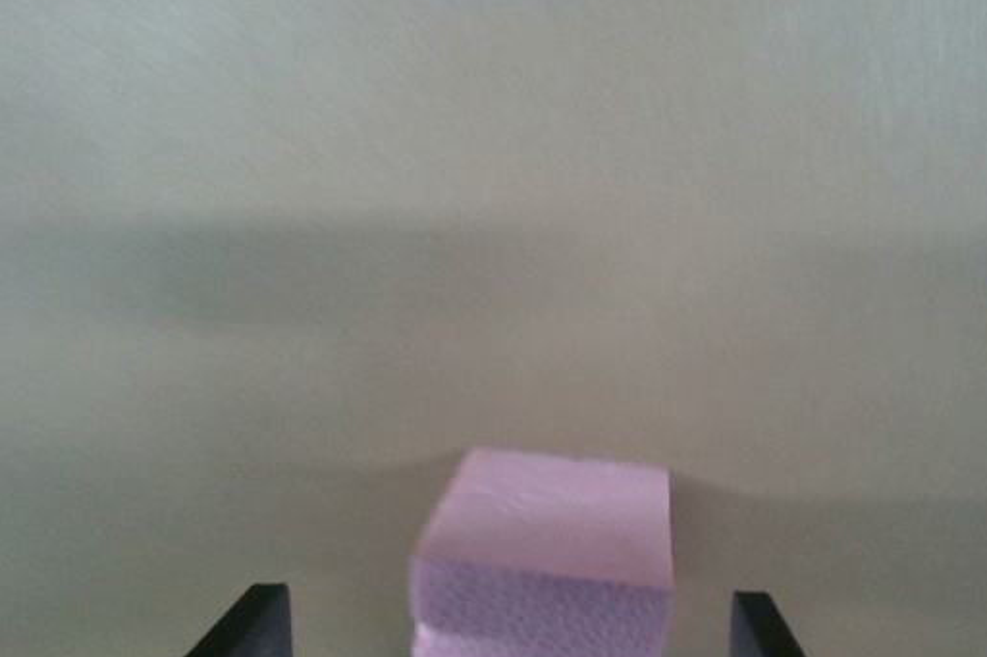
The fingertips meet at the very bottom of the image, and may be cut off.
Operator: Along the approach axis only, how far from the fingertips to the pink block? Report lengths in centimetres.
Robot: 0.6 centimetres
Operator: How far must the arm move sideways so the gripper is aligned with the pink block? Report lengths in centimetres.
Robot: right by 0.6 centimetres
